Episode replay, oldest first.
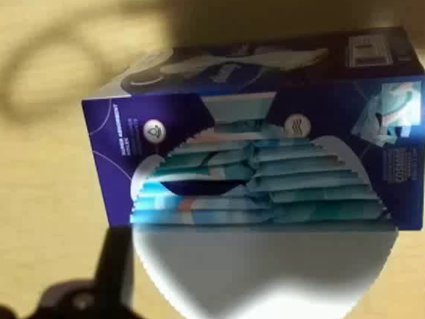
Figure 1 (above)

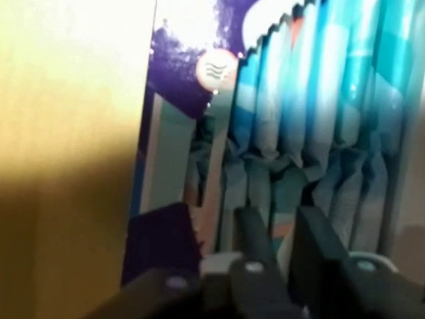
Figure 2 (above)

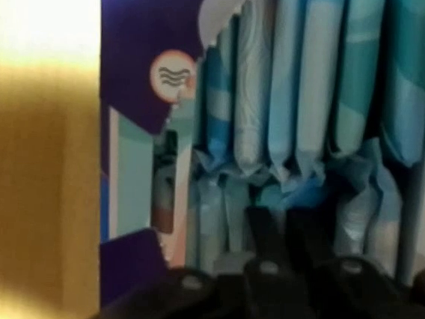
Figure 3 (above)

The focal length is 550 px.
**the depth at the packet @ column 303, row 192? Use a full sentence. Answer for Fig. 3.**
The range from the camera to the packet @ column 303, row 192 is 16.8 centimetres.

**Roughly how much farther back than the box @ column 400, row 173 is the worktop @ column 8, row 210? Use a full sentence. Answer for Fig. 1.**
Compared with the box @ column 400, row 173, the worktop @ column 8, row 210 is farther from the lens by 26.1 centimetres.

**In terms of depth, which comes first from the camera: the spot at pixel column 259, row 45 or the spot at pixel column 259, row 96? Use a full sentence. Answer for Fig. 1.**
From the camera's viewpoint, the closer of the spot at pixel column 259, row 45 and the spot at pixel column 259, row 96 is the spot at pixel column 259, row 96.

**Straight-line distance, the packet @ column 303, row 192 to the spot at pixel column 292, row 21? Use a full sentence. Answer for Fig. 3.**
distance from the packet @ column 303, row 192 to the spot at pixel column 292, row 21 is roughly 5.0 centimetres

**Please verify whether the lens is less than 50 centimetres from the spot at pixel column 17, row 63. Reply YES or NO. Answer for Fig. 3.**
YES.

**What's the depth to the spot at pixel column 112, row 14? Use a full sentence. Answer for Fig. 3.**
The spot at pixel column 112, row 14 has a depth from the camera of 15.3 centimetres.

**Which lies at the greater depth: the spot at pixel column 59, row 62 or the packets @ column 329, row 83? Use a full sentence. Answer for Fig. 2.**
Between the spot at pixel column 59, row 62 and the packets @ column 329, row 83, the one lying at greater depth is the spot at pixel column 59, row 62.

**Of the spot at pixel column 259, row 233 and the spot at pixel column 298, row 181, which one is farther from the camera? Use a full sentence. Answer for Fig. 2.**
Measured from the camera, the farther of the spot at pixel column 298, row 181 and the spot at pixel column 259, row 233 is the spot at pixel column 298, row 181.

